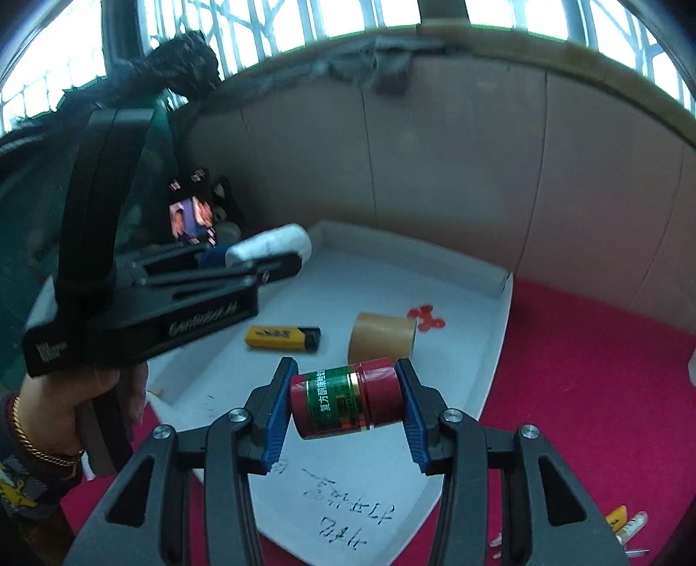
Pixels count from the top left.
the green label @ (346, 403) / the tan roll @ (383, 338) distance: 11.4 cm.
estimated depth of the green label @ (346, 403): 9.1 cm.
the yellow lighter @ (283, 338) camera range: 25.5 cm.
less depth (the tan roll @ (383, 338) vs pixel (399, 370)): Pixel (399, 370).
distance pixel (278, 407) to the yellow lighter @ (283, 338): 18.0 cm.
estimated 3D distance, pixel (373, 264) to pixel (348, 307): 7.6 cm.
camera range to pixel (202, 143): 38.3 cm.
